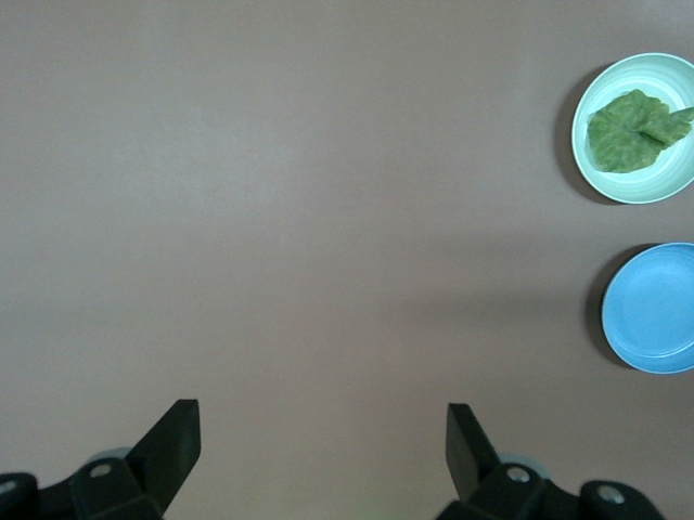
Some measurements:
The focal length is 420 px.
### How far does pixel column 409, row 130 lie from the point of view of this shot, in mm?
The depth is 594 millimeters.

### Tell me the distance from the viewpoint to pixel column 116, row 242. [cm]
About 62.1 centimeters.

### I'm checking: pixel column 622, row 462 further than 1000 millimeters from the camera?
Nope

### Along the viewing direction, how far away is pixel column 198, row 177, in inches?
It's about 23.9 inches away.

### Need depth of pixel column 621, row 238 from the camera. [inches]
About 24.2 inches from the camera.

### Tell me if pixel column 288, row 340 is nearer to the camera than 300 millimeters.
Nope

